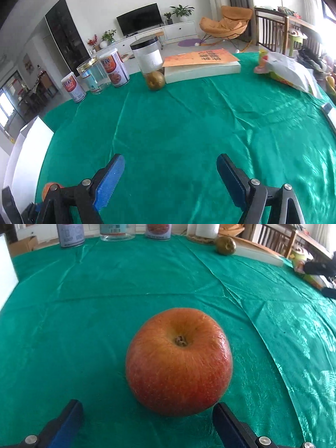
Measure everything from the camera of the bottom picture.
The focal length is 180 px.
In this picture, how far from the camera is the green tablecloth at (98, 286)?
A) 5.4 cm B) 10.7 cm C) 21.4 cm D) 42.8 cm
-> C
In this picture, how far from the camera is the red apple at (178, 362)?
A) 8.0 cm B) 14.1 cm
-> A
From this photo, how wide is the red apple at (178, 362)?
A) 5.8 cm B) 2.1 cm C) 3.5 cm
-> A
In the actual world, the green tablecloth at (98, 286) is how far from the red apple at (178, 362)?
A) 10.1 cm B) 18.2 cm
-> B
